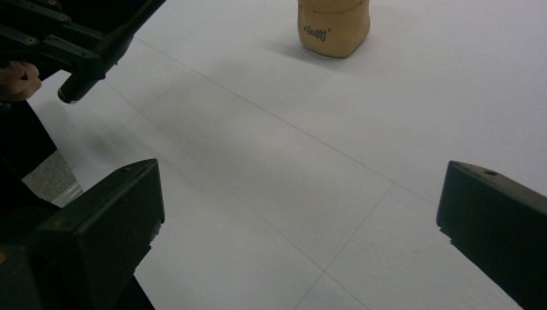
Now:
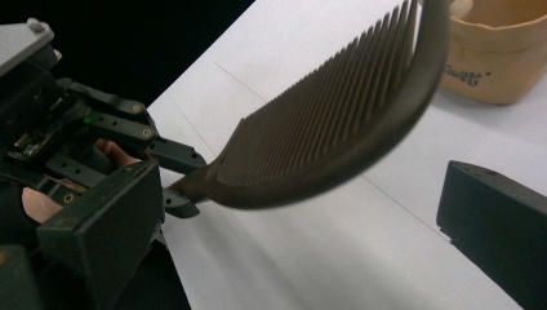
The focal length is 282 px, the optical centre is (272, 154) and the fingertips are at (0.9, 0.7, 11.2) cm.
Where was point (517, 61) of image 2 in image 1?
[343, 19]
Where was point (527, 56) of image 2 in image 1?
[347, 16]
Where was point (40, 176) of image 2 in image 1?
out of view
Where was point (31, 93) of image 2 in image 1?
out of view
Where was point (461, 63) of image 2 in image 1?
[314, 24]
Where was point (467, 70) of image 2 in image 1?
[318, 28]
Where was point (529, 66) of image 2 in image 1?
[349, 26]
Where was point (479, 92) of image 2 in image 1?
[327, 47]
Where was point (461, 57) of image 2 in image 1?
[313, 19]
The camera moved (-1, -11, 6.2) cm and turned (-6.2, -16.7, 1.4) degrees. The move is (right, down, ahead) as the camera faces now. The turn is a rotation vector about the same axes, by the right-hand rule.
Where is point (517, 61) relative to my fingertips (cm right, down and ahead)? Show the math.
Same point in image 1: (343, 19)
Lens distortion: small
Corrected for the turn = (343, 19) rotated by (6.2, 16.7, -1.4) degrees = (444, -46)
Disparity in y = -46 − 61 = -107 px
Pixels from centre = -46 − 154 = -200 px
Depth = (focal length × move down − pixels from centre × move ahead) / disparity = (282 × (-11) − (-200) × 6.2) / (-107) = (-3102 − (-1240)) / (-107) = -1862 / (-107) = 17.4 cm
Right of the camera ≈ 15.3 cm
Down from the camera ≈ -5.8 cm
From the fingertips = (right, down, depth) − fingertips = (15.3, -5.8, 17.4) − (0.9, 0.7, 11.2) = (14.4, -6.5, 6.2) cm
Between the fingers? no
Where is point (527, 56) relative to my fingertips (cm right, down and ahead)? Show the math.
Same point in image 1: (347, 16)
Lens distortion: small
Corrected for the turn = (347, 16) rotated by (6.2, 16.7, -1.4) degrees = (450, -51)
Disparity in y = -51 − 56 = -107 px
Pixels from centre = -51 − 154 = -205 px
Depth = (focal length × move down − pixels from centre × move ahead) / disparity = (282 × (-11) − (-205) × 6.2) / (-107) = (-3102 − (-1271)) / (-107) = -1831 / (-107) = 17.1 cm
Right of the camera = (x − centre x) × depth / focal length = (527 − 272) × 17.1 / 282 = 15.5 cm
Down from the camera = (y − centre y) × depth / focal length = (56 − 154) × 17.1 / 282 = -5.9 cm
From the fingertips = (right, down, depth) − fingertips = (15.5, -5.9, 17.1) − (0.9, 0.7, 11.2) = (14.6, -6.6, 5.9) cm
Between the fingers? no
